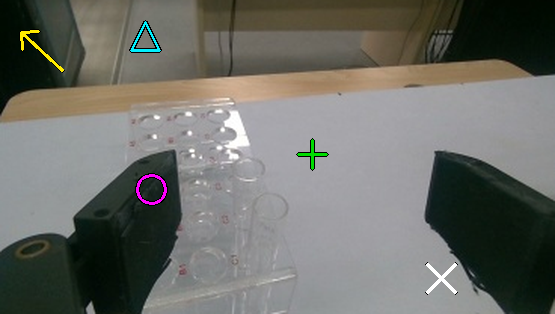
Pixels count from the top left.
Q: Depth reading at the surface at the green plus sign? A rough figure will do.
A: 33 centimetres
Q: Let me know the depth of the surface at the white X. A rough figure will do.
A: 24 centimetres
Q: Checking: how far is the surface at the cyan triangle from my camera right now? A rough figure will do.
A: 217 centimetres
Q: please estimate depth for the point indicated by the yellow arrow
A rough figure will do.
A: 108 centimetres
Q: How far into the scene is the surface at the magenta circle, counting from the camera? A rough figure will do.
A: 8 centimetres
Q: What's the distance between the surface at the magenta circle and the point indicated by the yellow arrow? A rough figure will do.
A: 137 centimetres
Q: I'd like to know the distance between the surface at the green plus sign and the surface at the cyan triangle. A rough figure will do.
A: 221 centimetres
